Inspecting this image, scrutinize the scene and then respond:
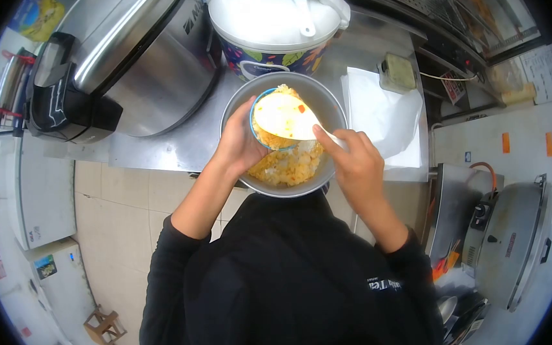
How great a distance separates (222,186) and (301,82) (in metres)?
0.247

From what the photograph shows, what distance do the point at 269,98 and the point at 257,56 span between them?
0.370ft

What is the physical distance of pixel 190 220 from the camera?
0.281 meters

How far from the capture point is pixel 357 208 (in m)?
0.260

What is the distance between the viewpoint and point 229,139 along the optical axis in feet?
0.865

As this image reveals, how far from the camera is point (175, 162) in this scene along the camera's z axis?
18.11 inches

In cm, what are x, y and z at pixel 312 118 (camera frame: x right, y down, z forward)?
(5.0, -7.4, 26.5)

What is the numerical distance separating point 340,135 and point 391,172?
34.7 cm

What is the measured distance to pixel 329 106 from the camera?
363mm

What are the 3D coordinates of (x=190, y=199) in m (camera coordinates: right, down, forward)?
(-0.130, 0.041, 0.280)

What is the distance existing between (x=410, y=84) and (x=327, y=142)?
415mm

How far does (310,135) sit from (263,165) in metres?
0.212

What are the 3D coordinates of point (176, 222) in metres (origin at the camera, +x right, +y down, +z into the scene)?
(-0.159, 0.081, 0.282)

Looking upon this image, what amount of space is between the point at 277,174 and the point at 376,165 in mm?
261

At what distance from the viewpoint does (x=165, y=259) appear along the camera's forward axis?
25.0 centimetres

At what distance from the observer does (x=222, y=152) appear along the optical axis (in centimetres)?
26.7

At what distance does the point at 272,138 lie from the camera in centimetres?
27.0

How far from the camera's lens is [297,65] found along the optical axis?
0.346 metres
